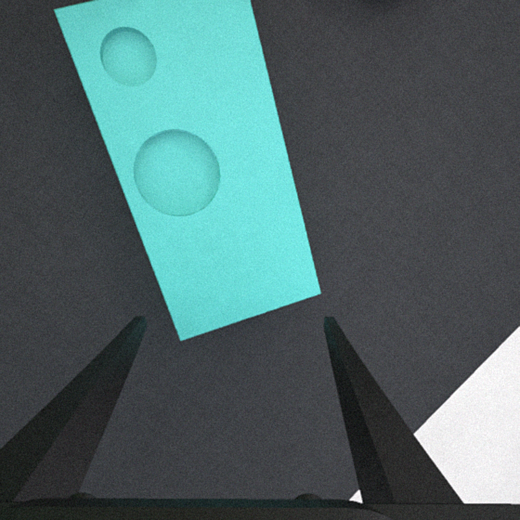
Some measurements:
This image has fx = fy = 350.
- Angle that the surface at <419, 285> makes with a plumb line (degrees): 90 deg
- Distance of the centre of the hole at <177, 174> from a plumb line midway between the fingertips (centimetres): 5.7 centimeters
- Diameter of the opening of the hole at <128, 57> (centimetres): 2.0 centimeters
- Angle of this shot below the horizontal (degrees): 73 deg
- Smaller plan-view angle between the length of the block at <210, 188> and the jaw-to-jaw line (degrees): 74 deg
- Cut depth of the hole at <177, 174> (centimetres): 0.6 centimeters
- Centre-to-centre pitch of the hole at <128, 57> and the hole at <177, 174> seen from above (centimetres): 4.4 centimeters
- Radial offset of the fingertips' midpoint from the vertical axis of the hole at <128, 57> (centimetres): 10.1 centimeters
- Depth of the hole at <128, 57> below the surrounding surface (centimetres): 0.4 centimeters
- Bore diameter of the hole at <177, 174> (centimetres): 3.4 centimeters
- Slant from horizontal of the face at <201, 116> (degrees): 0 deg
